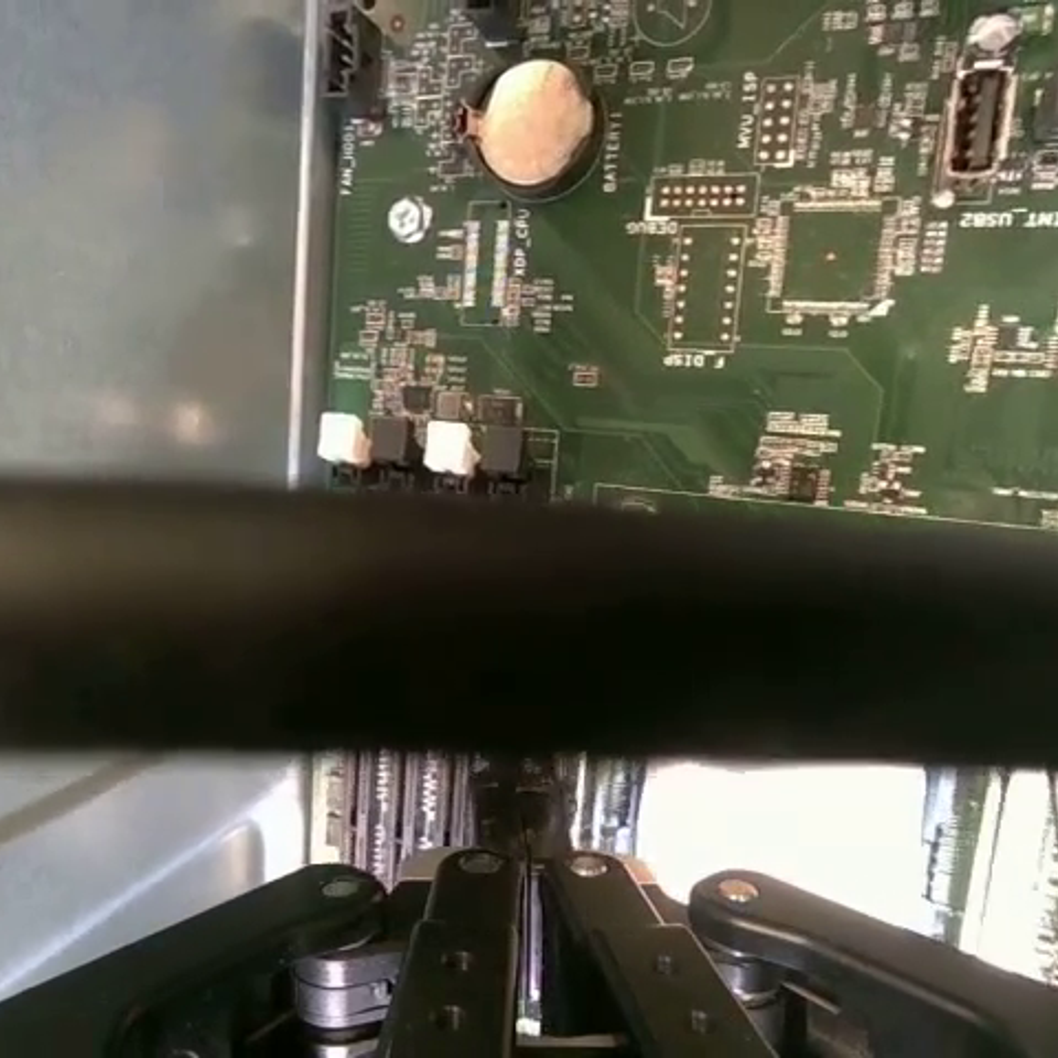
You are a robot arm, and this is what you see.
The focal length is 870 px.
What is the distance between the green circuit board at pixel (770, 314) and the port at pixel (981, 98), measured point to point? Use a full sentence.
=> A straight line from the green circuit board at pixel (770, 314) to the port at pixel (981, 98) would be 3.8 cm long.
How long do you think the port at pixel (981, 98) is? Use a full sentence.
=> The real-world length of the port at pixel (981, 98) comes to approximately 1.4 cm.
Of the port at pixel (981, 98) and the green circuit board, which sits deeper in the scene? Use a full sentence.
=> When the port at pixel (981, 98) and the green circuit board are compared by camera distance, the farther is the green circuit board.
